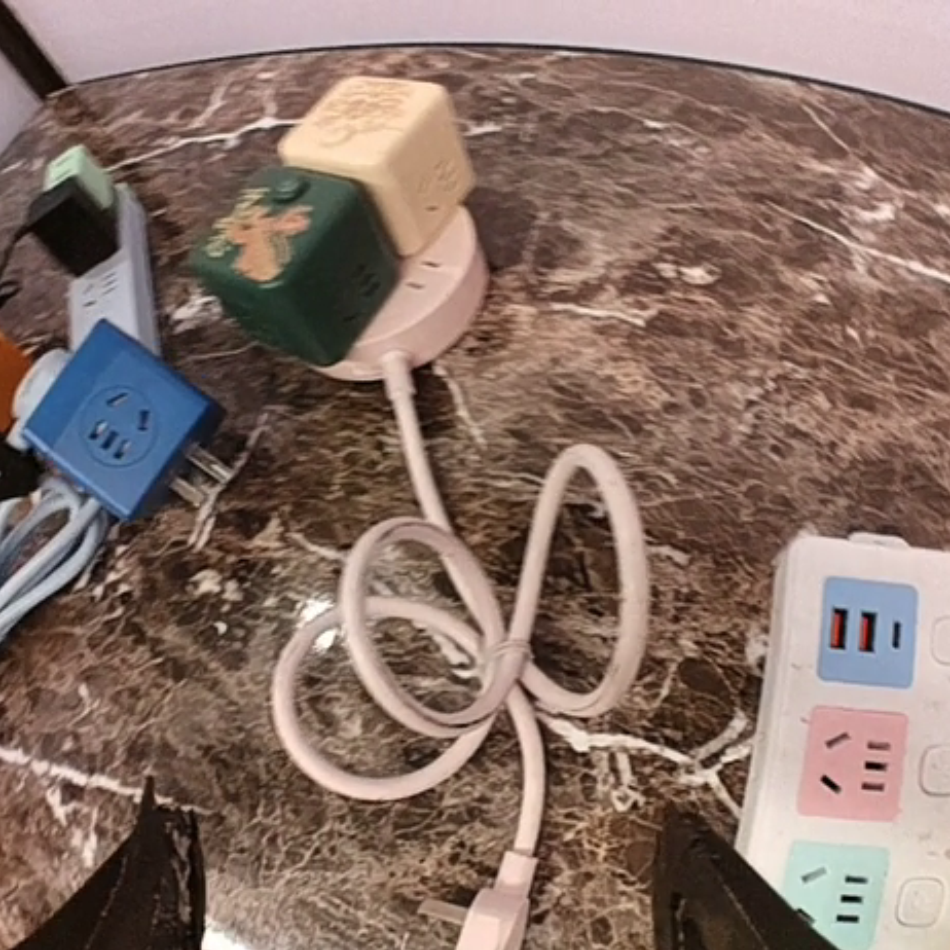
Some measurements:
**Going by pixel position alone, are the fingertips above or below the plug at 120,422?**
below

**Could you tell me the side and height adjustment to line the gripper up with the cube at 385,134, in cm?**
left: 2 cm, up: 11 cm

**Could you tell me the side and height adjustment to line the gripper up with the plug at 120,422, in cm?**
left: 13 cm, up: 0 cm

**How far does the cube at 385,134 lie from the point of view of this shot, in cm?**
approx. 25 cm

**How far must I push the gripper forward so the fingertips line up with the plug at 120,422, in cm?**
approx. 18 cm

